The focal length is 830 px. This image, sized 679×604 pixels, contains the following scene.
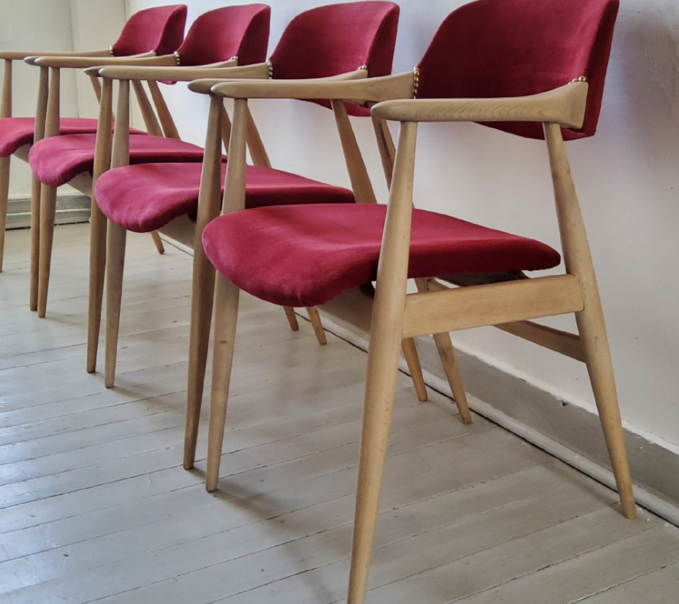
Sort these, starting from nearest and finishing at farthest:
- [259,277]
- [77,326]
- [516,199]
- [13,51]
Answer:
[259,277] < [516,199] < [77,326] < [13,51]

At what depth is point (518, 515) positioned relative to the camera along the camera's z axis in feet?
4.50

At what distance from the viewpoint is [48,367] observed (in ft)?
6.61

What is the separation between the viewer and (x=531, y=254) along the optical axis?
3.90ft

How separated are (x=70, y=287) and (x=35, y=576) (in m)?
1.58

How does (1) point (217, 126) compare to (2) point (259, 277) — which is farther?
(1) point (217, 126)

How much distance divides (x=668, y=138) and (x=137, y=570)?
105 centimetres

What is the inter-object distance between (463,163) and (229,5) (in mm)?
1312

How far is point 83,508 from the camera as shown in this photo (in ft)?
4.55

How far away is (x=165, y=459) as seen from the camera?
5.12ft

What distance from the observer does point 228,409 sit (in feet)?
5.84

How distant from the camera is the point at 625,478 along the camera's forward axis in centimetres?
136

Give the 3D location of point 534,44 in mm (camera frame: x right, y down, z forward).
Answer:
(317, -417, 1350)

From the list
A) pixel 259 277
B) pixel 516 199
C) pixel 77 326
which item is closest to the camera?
pixel 259 277

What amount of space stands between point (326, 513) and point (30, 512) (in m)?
0.49

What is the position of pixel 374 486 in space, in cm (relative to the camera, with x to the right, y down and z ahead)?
(4, 24, 107)

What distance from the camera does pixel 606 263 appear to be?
146 centimetres

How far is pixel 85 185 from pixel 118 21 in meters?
1.86

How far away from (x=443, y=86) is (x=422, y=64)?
58mm

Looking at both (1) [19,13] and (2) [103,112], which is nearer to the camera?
(2) [103,112]

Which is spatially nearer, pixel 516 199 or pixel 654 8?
pixel 654 8

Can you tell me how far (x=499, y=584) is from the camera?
47.1 inches

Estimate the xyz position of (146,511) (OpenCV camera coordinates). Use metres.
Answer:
(-0.32, 0.35, 1.38)
